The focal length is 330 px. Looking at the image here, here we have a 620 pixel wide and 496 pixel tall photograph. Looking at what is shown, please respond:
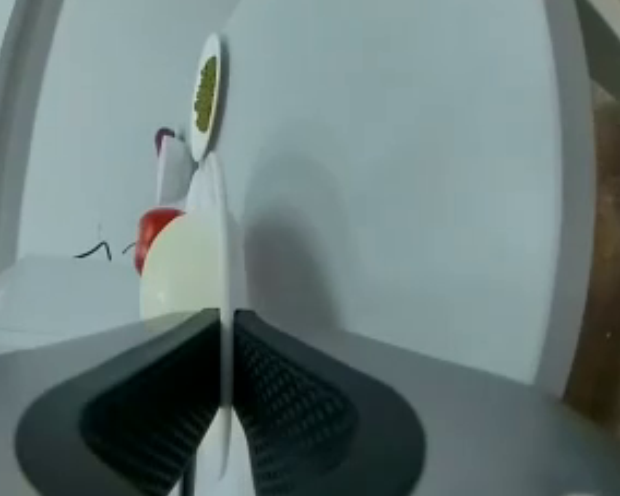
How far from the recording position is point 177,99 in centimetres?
124.1

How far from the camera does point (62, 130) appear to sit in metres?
1.04

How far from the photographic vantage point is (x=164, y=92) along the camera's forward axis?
1.21 meters

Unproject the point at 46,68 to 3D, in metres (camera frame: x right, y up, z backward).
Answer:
(-1.090, 0.695, -0.948)

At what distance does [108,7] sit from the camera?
1.01 metres

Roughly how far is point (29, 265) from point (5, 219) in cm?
100.3

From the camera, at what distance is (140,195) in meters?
1.24

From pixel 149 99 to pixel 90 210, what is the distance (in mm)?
543

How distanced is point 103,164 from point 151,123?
0.27 m

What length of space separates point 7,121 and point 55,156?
26.4cm

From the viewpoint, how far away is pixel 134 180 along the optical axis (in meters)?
1.21

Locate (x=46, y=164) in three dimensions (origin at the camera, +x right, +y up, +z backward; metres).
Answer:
(-1.053, 0.280, -1.035)

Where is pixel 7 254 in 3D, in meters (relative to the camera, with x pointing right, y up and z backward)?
(-1.195, -0.108, -1.018)

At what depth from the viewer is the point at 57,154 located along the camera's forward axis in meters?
1.05

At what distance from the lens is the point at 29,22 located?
0.85m

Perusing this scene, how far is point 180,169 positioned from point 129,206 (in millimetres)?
1000

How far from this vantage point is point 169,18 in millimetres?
1150
